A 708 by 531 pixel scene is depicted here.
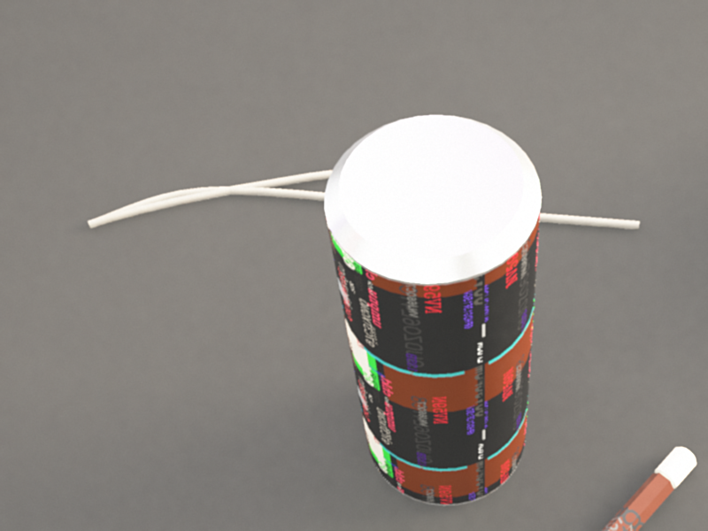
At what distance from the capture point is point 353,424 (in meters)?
0.387

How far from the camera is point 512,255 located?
264mm

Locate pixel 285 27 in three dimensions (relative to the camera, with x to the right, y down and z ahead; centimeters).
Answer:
(-3.1, -10.8, 50.8)

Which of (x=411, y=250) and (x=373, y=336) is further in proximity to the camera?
(x=373, y=336)

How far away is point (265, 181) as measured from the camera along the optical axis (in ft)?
1.479

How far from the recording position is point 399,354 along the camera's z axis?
29.0 centimetres

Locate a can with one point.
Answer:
(438, 299)

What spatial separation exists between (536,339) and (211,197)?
0.143m

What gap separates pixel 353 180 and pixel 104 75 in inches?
10.19

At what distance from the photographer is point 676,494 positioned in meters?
0.361

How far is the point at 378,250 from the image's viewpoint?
26.3 cm

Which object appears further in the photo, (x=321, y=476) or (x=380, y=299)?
(x=321, y=476)

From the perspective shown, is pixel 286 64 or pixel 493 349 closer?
pixel 493 349

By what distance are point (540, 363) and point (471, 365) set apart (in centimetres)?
10.7

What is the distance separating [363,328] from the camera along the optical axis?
0.292 m

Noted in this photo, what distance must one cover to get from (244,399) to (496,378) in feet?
0.399

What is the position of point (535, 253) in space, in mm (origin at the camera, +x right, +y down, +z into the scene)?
(46, -3, 282)

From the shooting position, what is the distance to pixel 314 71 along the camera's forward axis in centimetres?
49.0
